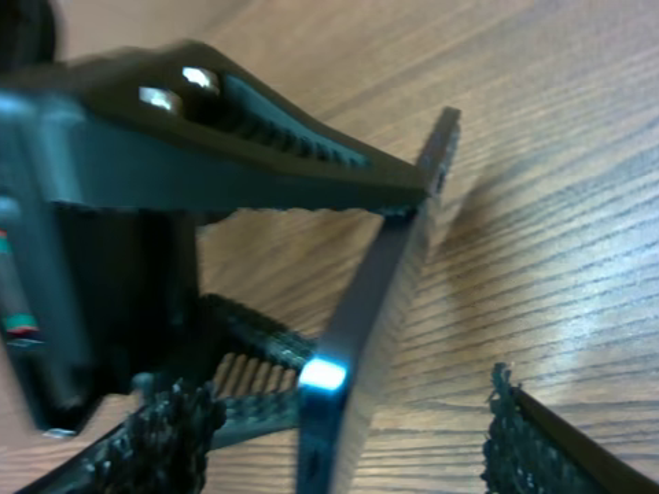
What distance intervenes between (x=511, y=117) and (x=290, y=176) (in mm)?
203

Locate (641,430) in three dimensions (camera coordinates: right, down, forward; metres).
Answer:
(0.137, 0.080, 0.186)

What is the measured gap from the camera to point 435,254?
26.1 cm

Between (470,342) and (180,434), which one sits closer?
(180,434)

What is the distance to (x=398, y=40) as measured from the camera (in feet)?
1.026

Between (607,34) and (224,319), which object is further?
(607,34)

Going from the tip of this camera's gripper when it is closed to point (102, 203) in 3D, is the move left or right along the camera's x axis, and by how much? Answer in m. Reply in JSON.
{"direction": "left", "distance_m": 0.049}

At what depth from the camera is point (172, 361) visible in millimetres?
158

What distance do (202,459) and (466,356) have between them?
0.177m

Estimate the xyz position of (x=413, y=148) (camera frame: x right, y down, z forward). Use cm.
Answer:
(5.5, -6.3, 28.5)

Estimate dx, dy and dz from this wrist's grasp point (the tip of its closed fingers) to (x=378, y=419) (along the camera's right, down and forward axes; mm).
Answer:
(24, 66, 164)

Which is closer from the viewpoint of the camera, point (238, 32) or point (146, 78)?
point (146, 78)

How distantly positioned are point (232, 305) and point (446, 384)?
0.423 ft

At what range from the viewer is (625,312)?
0.653 ft

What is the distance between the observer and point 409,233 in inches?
4.12

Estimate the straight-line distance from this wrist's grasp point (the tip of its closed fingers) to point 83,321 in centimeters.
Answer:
6.7

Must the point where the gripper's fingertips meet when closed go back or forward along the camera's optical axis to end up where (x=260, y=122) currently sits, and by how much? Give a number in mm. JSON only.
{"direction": "forward", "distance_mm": 23}

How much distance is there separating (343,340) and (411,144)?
231 millimetres

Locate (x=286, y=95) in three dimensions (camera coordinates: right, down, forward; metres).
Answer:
(-0.035, -0.125, 0.367)

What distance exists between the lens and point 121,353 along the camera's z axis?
0.466 ft

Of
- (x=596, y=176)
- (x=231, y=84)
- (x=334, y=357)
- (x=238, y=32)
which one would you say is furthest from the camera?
(x=238, y=32)

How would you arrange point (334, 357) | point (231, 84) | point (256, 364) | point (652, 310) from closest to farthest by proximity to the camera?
point (334, 357), point (231, 84), point (256, 364), point (652, 310)

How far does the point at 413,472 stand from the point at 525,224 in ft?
0.486

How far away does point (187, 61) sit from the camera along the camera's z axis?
111mm

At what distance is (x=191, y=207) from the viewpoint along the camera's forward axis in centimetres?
9.3

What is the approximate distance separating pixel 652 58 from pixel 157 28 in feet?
1.409

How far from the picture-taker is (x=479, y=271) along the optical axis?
0.798ft
